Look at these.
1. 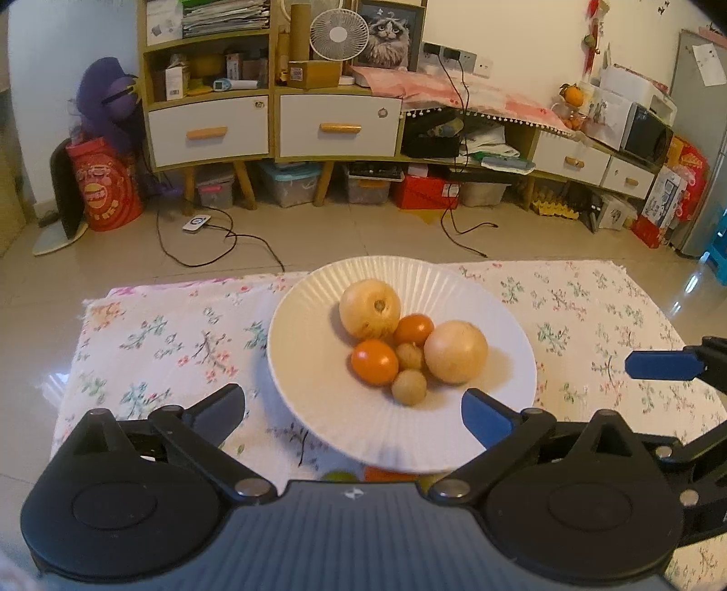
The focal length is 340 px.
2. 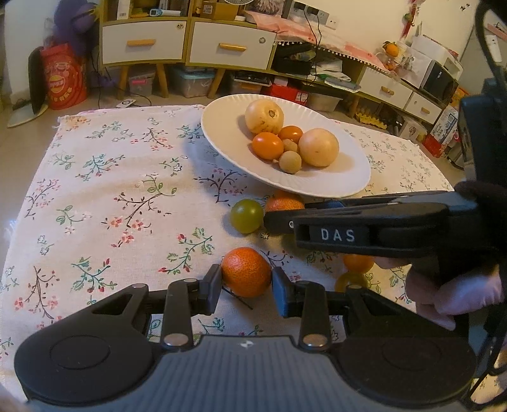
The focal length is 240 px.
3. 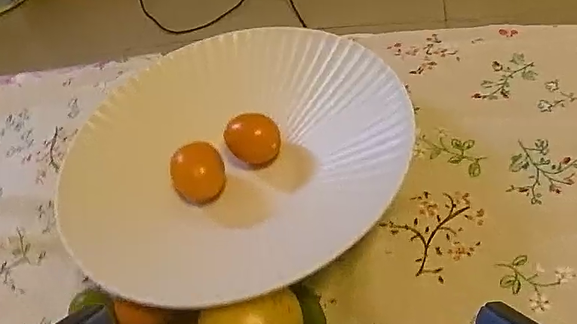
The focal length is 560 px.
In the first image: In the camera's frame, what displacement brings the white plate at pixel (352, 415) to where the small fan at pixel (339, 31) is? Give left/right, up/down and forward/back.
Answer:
4.0 centimetres left, 91.5 centimetres up, 54.7 centimetres forward
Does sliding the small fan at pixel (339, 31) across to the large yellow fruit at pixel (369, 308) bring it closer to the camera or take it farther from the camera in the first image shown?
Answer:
Closer
